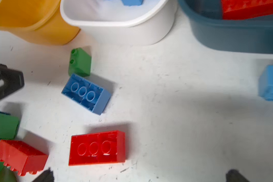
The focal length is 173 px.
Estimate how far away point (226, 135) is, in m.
0.175
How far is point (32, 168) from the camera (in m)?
0.222
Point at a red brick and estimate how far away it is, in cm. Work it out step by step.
Position in the image: (96, 147)
Edge pixels: (70, 149), (125, 146)
Size in the image = √((125 − 70)² + (149 − 146)²) = 55 px
Physical size ≈ 6.8 cm
Depth = focal length × physical size / size in the image = 173 × 6.8 / 55 = 21.4 cm
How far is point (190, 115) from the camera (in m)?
0.194
